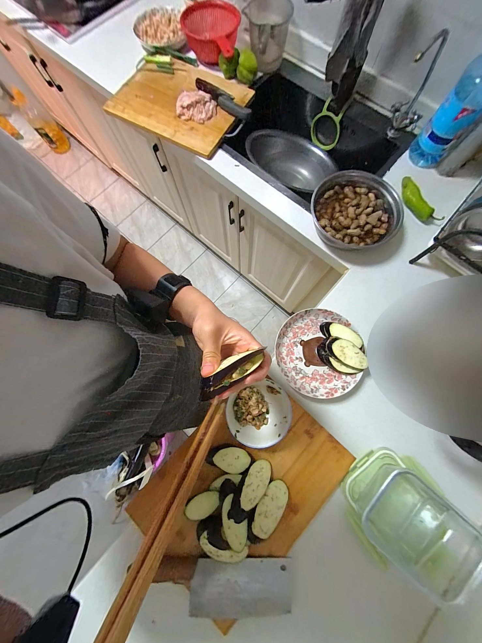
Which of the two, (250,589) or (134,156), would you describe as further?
(134,156)

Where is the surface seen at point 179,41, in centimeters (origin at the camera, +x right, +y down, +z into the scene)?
(-20.8, -94.7, 69.6)

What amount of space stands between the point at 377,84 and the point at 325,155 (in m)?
0.21

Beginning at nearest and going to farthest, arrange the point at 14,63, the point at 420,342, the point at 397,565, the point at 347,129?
the point at 397,565 < the point at 420,342 < the point at 347,129 < the point at 14,63

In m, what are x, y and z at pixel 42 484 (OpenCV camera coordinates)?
(-0.182, 0.149, 0.188)

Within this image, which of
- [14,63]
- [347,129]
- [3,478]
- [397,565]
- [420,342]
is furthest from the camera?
[14,63]

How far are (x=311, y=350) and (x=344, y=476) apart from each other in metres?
0.27

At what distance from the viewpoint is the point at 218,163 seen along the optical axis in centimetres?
62.5

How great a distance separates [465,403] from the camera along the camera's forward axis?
426 mm

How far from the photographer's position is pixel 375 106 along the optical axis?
2.118ft

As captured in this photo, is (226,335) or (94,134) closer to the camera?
(226,335)

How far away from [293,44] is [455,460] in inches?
49.63

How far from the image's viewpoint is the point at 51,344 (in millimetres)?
181

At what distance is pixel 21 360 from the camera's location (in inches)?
6.56

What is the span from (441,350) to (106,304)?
0.65m

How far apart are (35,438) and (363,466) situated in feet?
1.79

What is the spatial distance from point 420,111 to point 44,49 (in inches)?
52.64

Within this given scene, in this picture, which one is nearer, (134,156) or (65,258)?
(65,258)

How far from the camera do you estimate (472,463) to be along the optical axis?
452 mm

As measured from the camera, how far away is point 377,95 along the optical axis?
0.63 m

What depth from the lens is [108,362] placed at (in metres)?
0.23

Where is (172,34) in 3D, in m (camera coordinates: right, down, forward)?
(-0.238, -0.992, 0.710)

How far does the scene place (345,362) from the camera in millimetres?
444
